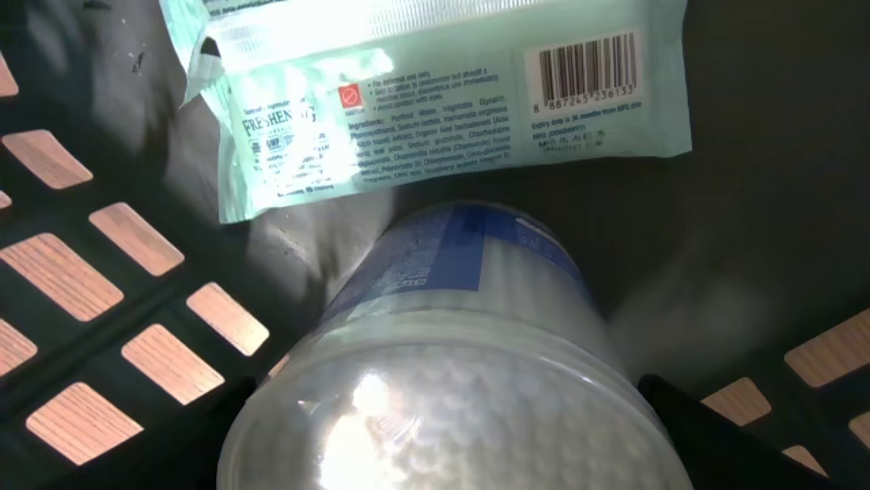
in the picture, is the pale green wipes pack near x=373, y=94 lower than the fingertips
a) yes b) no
b

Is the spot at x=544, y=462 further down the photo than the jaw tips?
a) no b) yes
b

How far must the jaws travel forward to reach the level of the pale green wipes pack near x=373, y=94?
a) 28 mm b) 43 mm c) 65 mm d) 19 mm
b

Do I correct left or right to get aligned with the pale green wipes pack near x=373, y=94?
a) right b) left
b

